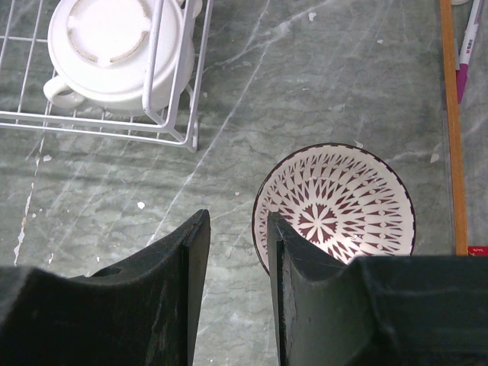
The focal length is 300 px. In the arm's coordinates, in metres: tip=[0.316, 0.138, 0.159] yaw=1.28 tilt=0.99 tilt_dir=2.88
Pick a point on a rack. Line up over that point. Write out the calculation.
Rack: pixel (171, 126)
Where the gripper would land: (253, 214)
Gap right in the image ~ -0.054 m
Gap up in the image ~ 0.061 m
Image right, in the arm's axes = (cos(yaw), sin(yaw)) = (cos(1.28), sin(1.28)) = (0.287, 0.958)
Image up, in the arm's axes = (-sin(yaw), cos(yaw)) = (-0.958, 0.287)
Move = gap right * image right + gap up * image up = -0.054 * (0.287, 0.958) + 0.061 * (-0.958, 0.287) = (-0.074, -0.034) m
New position = tip + move = (0.316, 0.138) + (-0.074, -0.034) = (0.242, 0.104) m
Distance to move = sqrt((-0.074)**2 + (-0.034)**2) = 0.081 m
Lined up already (within 0.02 m)? 0.081 >= 0.02, so no
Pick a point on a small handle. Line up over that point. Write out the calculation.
Small handle: pixel (55, 87)
Where the gripper would land: (253, 214)
Gap right in the image ~ -0.152 m
Gap up in the image ~ 0.097 m
Image right, in the arm's axes = (cos(yaw), sin(yaw)) = (cos(1.28), sin(1.28)) = (0.287, 0.958)
Image up, in the arm's axes = (-sin(yaw), cos(yaw)) = (-0.958, 0.287)
Move = gap right * image right + gap up * image up = -0.152 * (0.287, 0.958) + 0.097 * (-0.958, 0.287) = (-0.137, -0.118) m
New position = tip + move = (0.316, 0.138) + (-0.137, -0.118) = (0.179, 0.020) m
Distance to move = sqrt((-0.137)**2 + (-0.118)**2) = 0.181 m
Lined up already (within 0.02 m)? 0.181 >= 0.02, so no
